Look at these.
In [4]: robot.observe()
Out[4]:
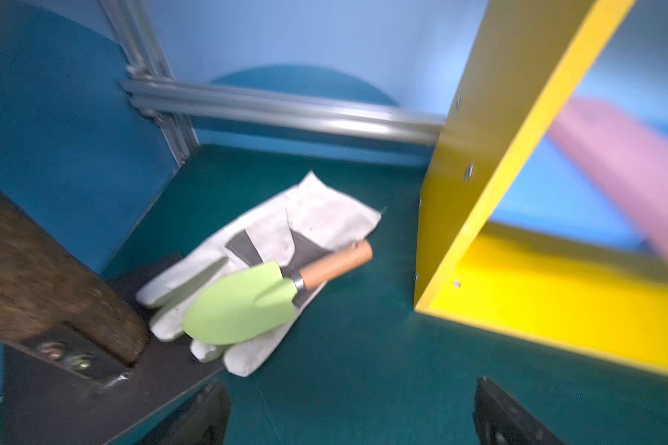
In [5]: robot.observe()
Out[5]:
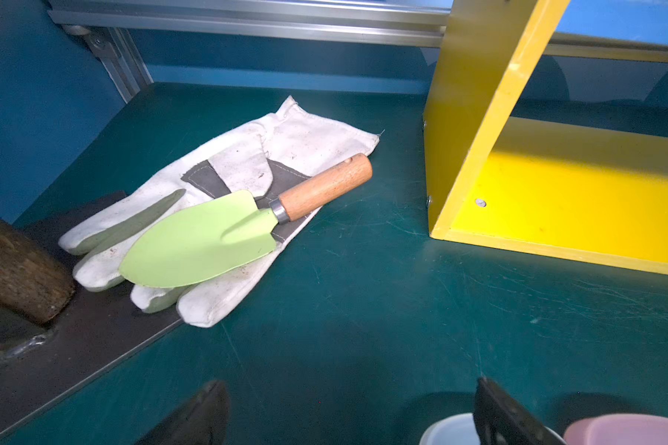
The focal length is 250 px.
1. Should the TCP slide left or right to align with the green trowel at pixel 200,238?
left
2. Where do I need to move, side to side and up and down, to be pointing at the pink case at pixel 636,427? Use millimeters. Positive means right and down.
(151, 53)
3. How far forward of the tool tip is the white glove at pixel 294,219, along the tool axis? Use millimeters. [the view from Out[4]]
231
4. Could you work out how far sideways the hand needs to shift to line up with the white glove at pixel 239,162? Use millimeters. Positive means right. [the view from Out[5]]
-104
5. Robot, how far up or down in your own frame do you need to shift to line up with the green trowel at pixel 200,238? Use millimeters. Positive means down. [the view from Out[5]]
-7
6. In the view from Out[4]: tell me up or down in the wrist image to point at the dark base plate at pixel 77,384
down
